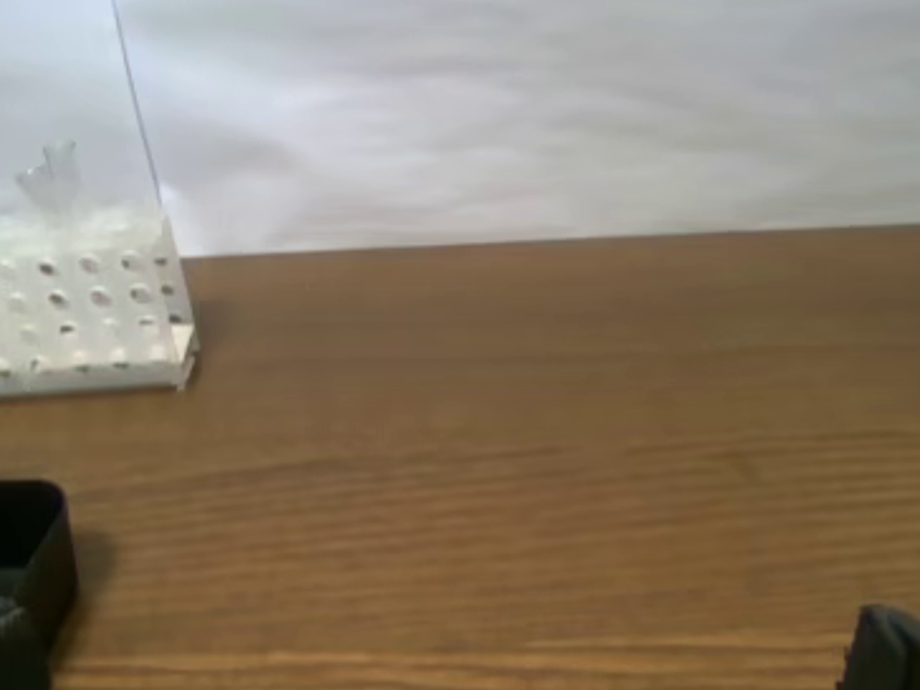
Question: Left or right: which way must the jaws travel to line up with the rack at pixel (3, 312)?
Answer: left

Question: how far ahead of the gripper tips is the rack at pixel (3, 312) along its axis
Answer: 13.4 inches

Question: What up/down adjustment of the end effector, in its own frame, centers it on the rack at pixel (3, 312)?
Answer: down by 3.8 inches

